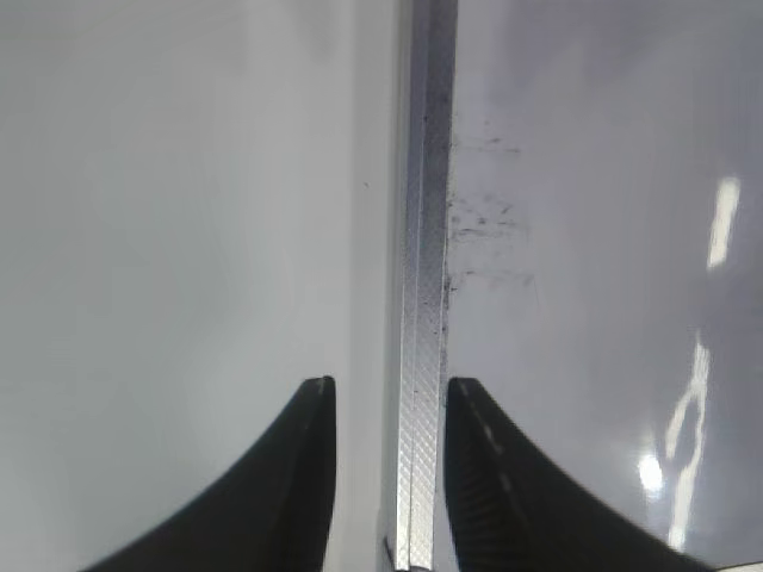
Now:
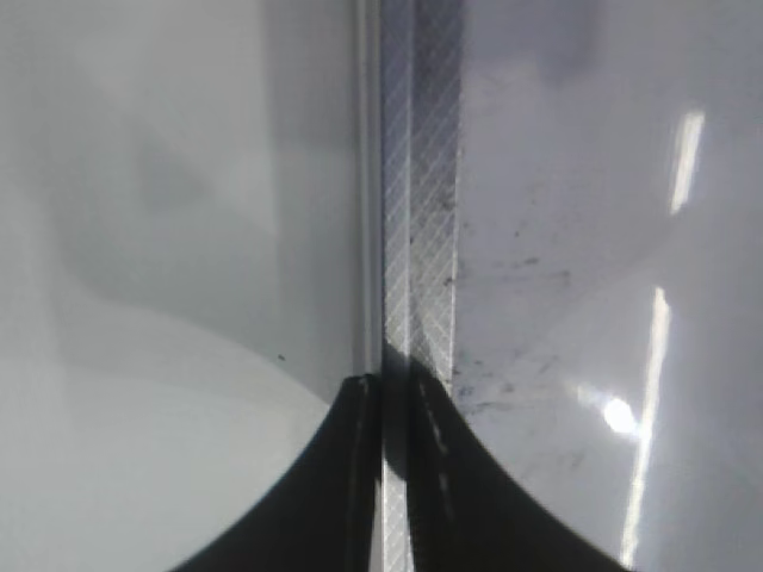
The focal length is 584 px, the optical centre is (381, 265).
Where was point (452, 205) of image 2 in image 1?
[449, 100]
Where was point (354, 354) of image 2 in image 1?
[390, 199]
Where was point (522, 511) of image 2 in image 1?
on the gripper
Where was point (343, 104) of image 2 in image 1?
[391, 42]
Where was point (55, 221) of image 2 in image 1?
[234, 95]
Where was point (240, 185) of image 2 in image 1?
[331, 85]
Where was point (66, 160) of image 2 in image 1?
[244, 62]
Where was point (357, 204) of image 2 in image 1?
[396, 101]
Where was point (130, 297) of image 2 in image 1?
[267, 145]
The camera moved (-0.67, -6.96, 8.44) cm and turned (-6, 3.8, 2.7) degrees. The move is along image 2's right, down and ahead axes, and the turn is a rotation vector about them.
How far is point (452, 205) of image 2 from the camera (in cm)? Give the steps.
Same point in image 1: (449, 100)
Lens distortion: small
Without the rotation = (449, 100) rotated by (6, -3.8, -2.7) degrees = (402, 31)
Shift in y = 31 − 205 = -174 px
Pixels from centre = 31 − 265 = -234 px
Depth = (focal length × move down − pixels from centre × move ahead) ÷ shift = (584 × (-6.96) − (-234) × 8.44) ÷ (-174) = (-4064.64 − (-1974.96)) ÷ (-174) = -2089.68 ÷ (-174) = 12.0 cm
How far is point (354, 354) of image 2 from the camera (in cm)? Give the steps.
Same point in image 1: (390, 199)
Lens distortion: small
Without the rotation = (390, 199) rotated by (6, -3.8, -2.7) degrees = (346, 137)
Shift in y = 137 − 354 = -217 px
Pixels from centre = 137 − 265 = -128 px
Depth = (focal length × move down − pixels from centre × move ahead) ÷ shift = (584 × (-6.96) − (-128) × 8.44) ÷ (-217) = (-4064.64 − (-1080.32)) ÷ (-217) = -2984.32 ÷ (-217) = 13.8 cm
